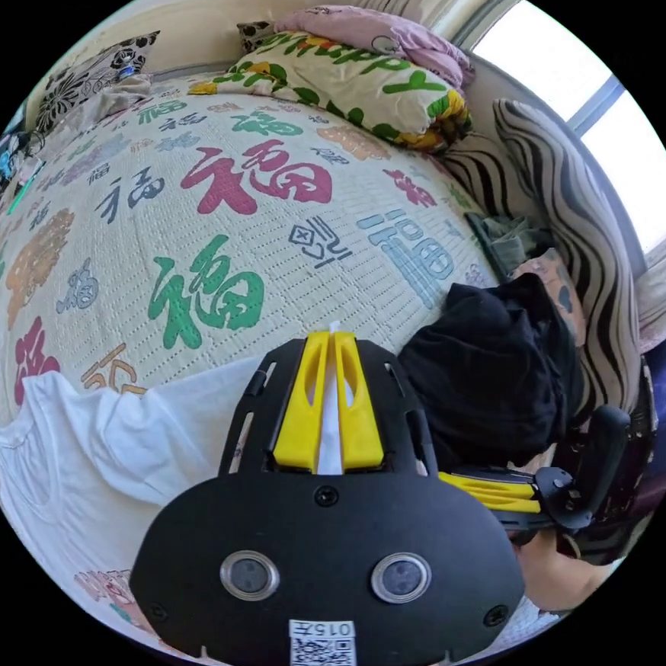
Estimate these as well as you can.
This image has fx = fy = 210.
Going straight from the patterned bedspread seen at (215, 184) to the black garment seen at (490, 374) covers 42.4 centimetres.
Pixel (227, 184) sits 23.8 centimetres from the camera.
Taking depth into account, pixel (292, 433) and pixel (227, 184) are 32.7 centimetres apart.
